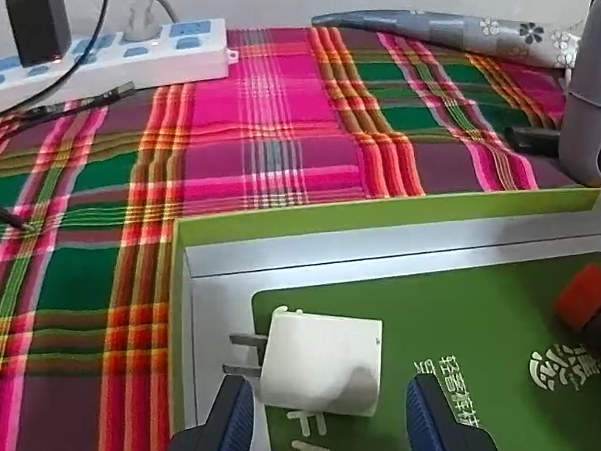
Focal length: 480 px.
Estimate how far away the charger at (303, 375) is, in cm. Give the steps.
Physical size: about 3.4 cm
Opposite edges: (298, 410), (312, 313)
Size in the image = sqrt((312 - 298)^2 + (410 - 313)^2) = 98 px
Depth = focal length * physical size / size in the image = 480 * 3.4 / 98 = 16.7 cm
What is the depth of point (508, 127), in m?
0.309
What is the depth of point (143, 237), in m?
0.218
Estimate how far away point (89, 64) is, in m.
0.302
